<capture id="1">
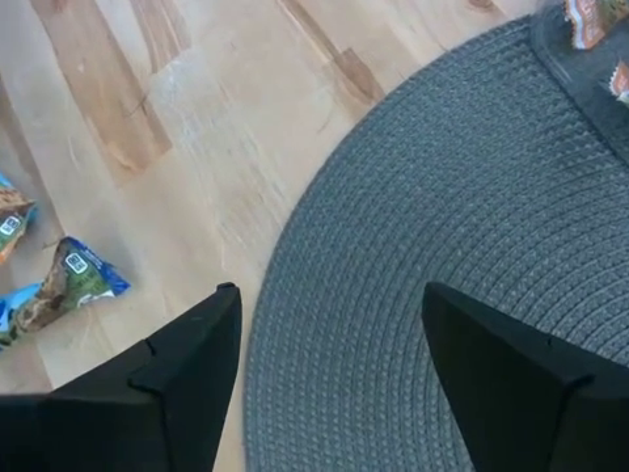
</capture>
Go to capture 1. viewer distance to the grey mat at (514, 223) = 19 cm.
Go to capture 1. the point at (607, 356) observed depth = 17 cm.
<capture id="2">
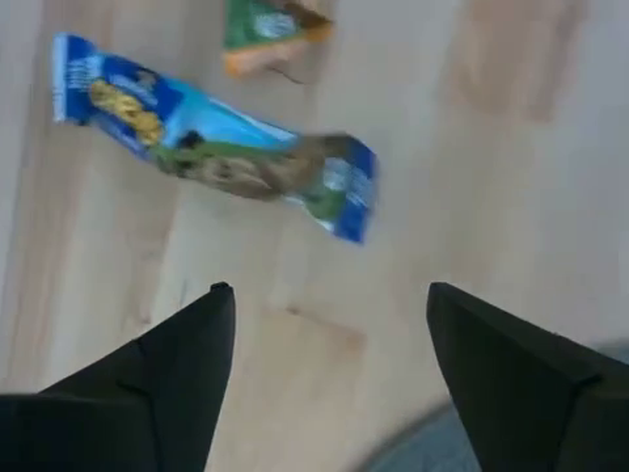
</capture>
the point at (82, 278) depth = 18 cm.
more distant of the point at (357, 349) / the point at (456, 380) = The point at (357, 349).
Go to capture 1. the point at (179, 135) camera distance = 24 cm.
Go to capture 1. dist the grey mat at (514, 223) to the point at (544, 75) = 7 cm.
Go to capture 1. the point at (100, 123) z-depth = 26 cm.
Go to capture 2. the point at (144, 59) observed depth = 17 cm.
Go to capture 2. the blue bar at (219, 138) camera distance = 15 cm.
